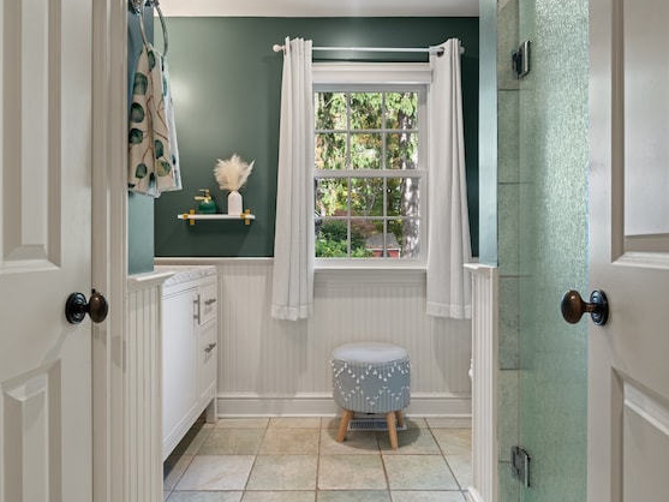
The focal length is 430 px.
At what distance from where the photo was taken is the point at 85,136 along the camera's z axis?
1.03 meters

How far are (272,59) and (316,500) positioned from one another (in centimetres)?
254

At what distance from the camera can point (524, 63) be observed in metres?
1.44

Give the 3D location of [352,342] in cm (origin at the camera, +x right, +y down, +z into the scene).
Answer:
(11, 58, 275)

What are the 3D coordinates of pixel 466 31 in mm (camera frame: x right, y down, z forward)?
(867, -1439, 2835)

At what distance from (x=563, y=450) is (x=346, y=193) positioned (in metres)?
2.06

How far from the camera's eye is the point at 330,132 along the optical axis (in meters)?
2.93

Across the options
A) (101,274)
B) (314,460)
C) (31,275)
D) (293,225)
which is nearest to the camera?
(31,275)

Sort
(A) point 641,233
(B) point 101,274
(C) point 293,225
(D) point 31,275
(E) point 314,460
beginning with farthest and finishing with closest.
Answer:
(C) point 293,225 → (E) point 314,460 → (B) point 101,274 → (D) point 31,275 → (A) point 641,233

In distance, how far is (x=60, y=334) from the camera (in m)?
0.91

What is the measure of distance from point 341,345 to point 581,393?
179 cm

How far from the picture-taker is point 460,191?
268 cm

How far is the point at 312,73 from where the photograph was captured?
2.80 m

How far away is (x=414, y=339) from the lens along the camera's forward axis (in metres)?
2.83

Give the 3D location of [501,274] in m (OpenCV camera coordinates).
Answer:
(0.58, 0.08, 1.51)

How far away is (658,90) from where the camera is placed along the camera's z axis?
617 mm

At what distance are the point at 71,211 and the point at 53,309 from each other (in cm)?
22

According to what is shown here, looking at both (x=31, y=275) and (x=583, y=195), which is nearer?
(x=31, y=275)

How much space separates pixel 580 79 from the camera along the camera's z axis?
1125 mm

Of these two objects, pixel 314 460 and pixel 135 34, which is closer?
pixel 135 34

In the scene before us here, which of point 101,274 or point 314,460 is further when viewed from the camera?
point 314,460

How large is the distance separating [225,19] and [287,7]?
43cm

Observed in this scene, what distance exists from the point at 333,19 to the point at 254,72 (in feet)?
2.04
